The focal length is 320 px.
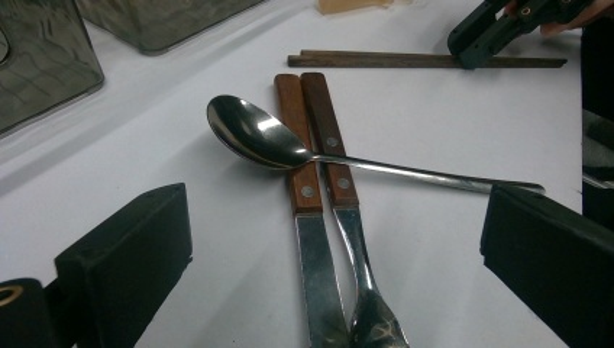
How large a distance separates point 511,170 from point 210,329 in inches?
7.35

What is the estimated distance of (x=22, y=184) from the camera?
0.447 feet

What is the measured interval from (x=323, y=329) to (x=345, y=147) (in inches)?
3.91

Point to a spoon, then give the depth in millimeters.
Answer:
(262, 138), 141 millimeters

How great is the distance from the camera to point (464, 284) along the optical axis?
139mm

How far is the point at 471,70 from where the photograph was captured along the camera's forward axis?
25.5 cm

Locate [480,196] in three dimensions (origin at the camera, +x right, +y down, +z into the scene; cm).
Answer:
(9.5, 1.2, 17.3)

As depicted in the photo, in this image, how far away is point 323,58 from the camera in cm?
22.6

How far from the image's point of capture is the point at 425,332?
124mm

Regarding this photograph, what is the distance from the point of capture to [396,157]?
182 millimetres

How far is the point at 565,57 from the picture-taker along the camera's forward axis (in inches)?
11.62

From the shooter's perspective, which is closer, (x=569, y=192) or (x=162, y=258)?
(x=162, y=258)

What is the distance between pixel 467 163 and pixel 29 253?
217mm

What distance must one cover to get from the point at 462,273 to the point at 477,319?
0.020 metres

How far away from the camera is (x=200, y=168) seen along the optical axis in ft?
0.511

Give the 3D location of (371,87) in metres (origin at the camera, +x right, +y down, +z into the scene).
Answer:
(0.045, -0.060, 0.219)

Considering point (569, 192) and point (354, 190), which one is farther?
point (569, 192)

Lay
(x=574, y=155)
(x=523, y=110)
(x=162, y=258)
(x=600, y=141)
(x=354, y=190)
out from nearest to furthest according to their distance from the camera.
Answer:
(x=162, y=258) < (x=354, y=190) < (x=574, y=155) < (x=523, y=110) < (x=600, y=141)
